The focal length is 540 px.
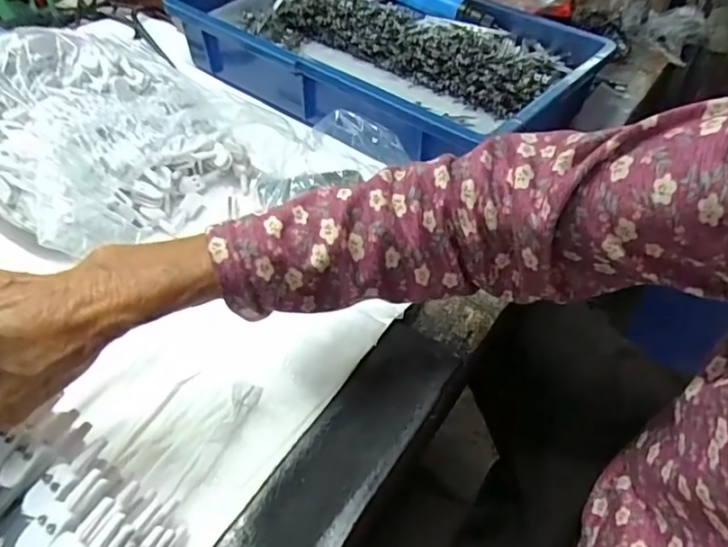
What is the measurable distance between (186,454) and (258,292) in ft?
0.378

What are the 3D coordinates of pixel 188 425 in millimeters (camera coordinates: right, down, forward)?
(-105, 91, 332)

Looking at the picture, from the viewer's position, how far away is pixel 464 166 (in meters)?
0.293

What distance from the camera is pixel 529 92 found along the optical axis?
0.570 metres

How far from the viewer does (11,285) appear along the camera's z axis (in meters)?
0.254

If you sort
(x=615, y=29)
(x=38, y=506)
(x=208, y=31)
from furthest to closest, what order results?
(x=615, y=29) → (x=208, y=31) → (x=38, y=506)

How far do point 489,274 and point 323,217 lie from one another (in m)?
0.102

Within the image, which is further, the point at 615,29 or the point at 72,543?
the point at 615,29

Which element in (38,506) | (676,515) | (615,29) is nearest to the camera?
(38,506)

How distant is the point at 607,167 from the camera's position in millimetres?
250

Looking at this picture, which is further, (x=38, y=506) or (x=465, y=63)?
(x=465, y=63)

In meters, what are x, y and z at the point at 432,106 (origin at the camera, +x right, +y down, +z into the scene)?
(0.080, -0.192, 0.619)

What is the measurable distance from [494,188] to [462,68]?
0.377 metres

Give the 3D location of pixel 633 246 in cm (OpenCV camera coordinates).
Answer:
(12.9, -1.3, 25.0)

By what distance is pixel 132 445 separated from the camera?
32.4 centimetres

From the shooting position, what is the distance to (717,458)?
0.240 meters

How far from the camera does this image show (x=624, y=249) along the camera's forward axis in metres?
0.251

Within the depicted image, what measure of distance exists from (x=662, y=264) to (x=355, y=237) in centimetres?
15.2

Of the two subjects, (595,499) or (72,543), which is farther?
(595,499)

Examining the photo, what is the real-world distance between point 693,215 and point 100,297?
10.31 inches

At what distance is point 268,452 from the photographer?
317 mm

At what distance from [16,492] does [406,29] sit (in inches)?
23.52

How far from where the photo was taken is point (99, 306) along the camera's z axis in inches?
9.72
